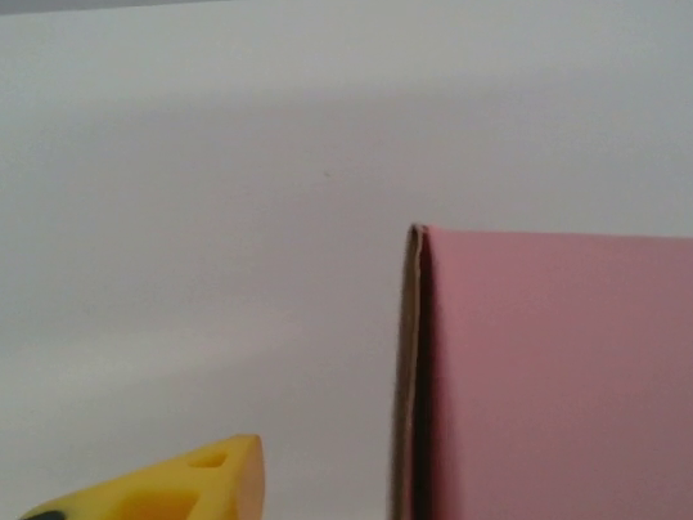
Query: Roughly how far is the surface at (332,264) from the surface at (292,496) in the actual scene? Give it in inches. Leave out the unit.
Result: 5.5
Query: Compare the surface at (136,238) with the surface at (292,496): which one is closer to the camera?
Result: surface at (292,496)
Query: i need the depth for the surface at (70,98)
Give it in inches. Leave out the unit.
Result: 13.6
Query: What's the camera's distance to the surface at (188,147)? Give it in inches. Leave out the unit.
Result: 13.6
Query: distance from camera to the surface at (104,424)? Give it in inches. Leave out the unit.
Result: 10.5
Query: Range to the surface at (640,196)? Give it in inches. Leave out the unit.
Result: 15.4
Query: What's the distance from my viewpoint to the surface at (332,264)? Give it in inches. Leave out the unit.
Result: 12.9
